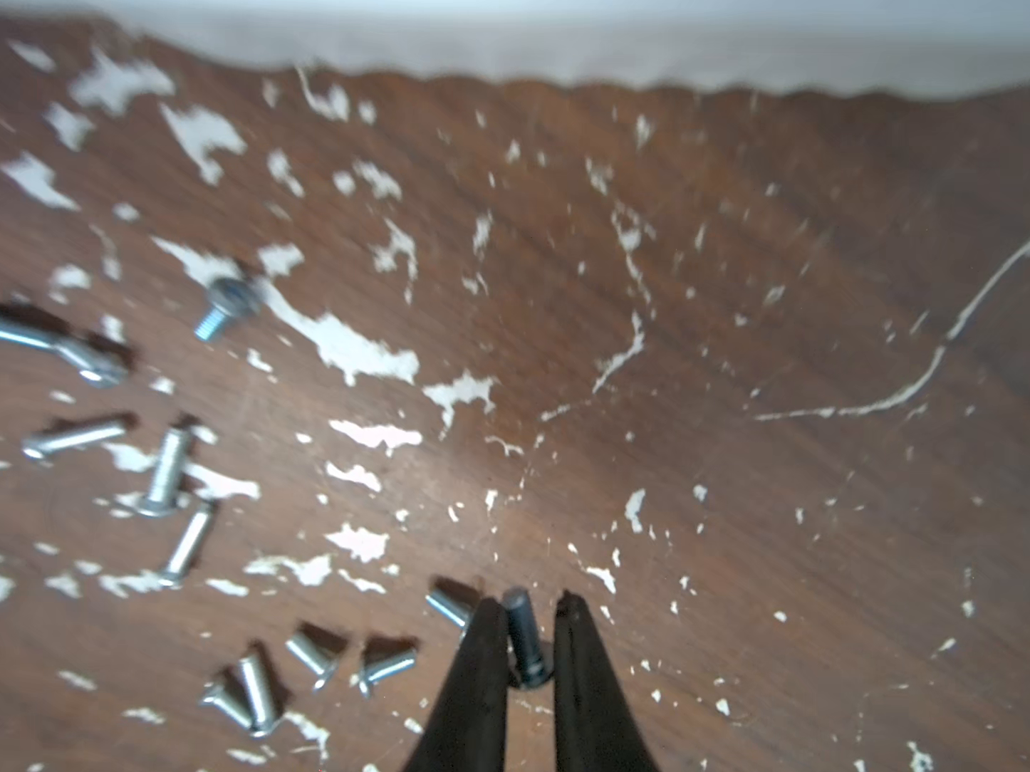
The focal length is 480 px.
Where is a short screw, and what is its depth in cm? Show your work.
Position in the image: (44, 444)
Edges: (24, 451), (128, 418)
Size in pixels = √((128 − 24)² + (451 − 418)²) = 109 px
True size ≈ 2.7 cm
Distance from the camera = focal length × true size ÷ size in pixels = 480 × 2.7 ÷ 109 = 11.9 cm
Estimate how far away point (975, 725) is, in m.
0.159
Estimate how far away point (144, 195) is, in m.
0.114
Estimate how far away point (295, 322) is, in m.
0.122
